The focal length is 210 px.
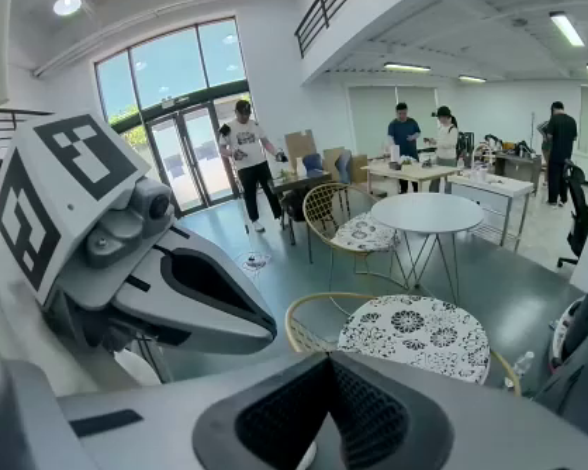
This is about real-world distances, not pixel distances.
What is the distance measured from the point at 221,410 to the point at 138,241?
4.09 inches

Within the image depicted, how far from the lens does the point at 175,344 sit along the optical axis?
11.1 centimetres

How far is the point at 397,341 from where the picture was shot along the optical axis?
19.79 inches

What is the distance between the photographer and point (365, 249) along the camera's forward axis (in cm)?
98.8

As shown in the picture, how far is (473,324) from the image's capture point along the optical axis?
0.43 metres

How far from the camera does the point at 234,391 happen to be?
64mm

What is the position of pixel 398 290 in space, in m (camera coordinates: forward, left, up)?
(1.273, -0.693, -0.372)

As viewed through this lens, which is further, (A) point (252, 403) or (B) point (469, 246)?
(B) point (469, 246)

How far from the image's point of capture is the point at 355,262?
5.575 feet

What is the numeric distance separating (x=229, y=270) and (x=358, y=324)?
1.772 ft

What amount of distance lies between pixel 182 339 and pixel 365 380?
101 mm

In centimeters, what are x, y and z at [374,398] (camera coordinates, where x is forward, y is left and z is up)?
(6.3, -2.8, -6.2)

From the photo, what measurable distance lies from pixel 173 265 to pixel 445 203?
101.7 centimetres

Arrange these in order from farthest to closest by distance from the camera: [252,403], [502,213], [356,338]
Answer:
[502,213] → [356,338] → [252,403]

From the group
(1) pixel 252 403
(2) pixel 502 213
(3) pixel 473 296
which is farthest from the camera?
(2) pixel 502 213

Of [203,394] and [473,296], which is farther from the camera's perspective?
[473,296]

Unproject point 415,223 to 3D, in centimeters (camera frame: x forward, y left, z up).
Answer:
(71.2, -45.2, 5.0)

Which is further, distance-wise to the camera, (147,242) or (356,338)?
(356,338)

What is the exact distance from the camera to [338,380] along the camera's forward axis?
0.09 meters

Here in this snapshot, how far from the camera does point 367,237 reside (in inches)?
44.34

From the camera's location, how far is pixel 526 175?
85.91 inches

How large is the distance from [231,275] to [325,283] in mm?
1509
